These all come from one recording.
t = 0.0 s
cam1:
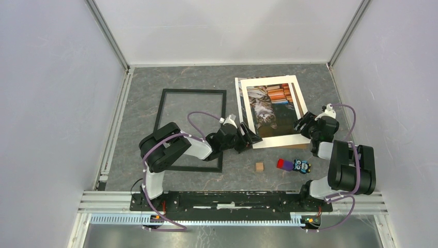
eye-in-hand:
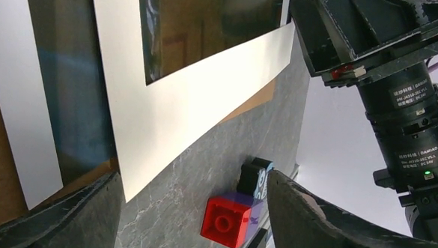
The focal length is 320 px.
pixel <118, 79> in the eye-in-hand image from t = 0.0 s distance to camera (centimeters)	13.6
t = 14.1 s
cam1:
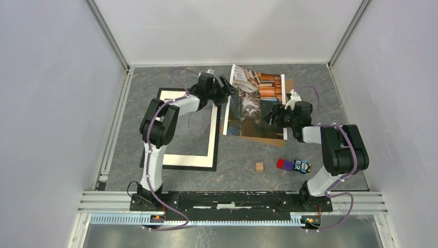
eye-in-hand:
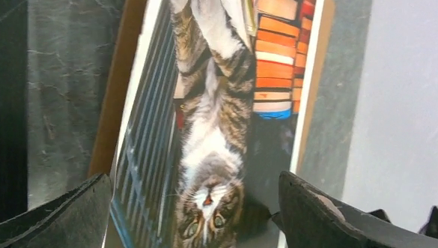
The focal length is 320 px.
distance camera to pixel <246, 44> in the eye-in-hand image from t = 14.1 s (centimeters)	26.9
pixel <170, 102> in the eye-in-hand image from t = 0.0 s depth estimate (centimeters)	17.7
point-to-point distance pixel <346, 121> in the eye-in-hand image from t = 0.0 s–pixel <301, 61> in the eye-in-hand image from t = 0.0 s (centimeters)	17.3
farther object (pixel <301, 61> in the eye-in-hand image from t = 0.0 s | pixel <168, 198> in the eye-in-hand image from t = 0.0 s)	pixel <301, 61> in the eye-in-hand image from t = 0.0 s
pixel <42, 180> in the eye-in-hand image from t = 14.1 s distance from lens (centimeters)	14.1
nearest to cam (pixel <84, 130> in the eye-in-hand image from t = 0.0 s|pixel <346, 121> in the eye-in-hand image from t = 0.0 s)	pixel <84, 130> in the eye-in-hand image from t = 0.0 s
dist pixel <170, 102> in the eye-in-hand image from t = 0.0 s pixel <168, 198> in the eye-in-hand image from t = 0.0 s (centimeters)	6.5
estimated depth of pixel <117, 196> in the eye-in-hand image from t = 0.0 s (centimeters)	13.4
